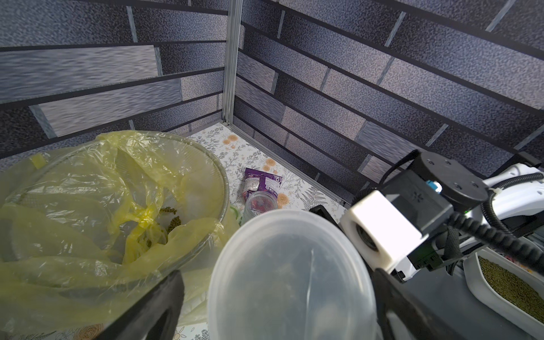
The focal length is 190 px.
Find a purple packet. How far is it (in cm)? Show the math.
Pixel: (261, 181)
Edge pixels: (244, 183), (278, 191)
Apparent size = √((278 − 244)² + (191 − 183)²) = 35 px
Physical size ≈ 11.3 cm
Distance from the camera = focal length × physical size / apparent size = 190 × 11.3 / 35 = 61.3 cm
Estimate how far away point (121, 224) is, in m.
0.31
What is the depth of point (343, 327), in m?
0.08
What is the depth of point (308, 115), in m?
0.71
